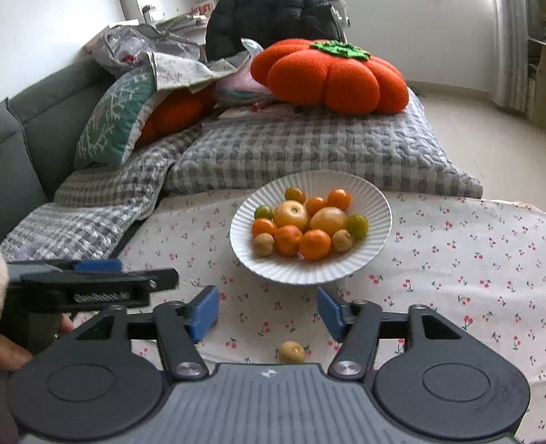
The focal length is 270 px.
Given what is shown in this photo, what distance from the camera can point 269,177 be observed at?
18.62 inches

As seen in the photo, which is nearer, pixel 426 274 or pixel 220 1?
pixel 426 274

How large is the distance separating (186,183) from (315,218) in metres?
0.300

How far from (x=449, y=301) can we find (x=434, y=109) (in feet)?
6.019

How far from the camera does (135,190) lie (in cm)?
51.7

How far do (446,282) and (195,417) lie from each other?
331mm

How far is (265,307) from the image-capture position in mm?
309

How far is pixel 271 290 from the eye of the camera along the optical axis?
0.325 metres

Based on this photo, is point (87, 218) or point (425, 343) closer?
point (425, 343)

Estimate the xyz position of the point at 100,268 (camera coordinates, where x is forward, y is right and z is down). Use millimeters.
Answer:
(206, -158, 42)

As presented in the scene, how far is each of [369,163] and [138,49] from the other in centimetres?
104.6

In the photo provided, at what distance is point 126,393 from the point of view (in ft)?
0.137

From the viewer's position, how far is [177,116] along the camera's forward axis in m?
0.647

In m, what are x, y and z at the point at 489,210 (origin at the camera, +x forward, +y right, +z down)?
(0.330, 0.355, -0.021)

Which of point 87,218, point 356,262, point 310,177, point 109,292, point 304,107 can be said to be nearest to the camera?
point 109,292

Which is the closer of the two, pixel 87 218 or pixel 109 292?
pixel 109 292

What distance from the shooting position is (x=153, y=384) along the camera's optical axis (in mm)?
47

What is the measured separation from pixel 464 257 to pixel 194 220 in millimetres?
440

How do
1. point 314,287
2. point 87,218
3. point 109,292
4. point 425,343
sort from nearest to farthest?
point 425,343
point 109,292
point 314,287
point 87,218

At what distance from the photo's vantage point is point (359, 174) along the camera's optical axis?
421 millimetres

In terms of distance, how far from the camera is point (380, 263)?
321 millimetres

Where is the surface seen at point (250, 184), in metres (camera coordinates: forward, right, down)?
(0.492, -0.042, -0.069)

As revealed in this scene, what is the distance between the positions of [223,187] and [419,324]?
0.475 metres
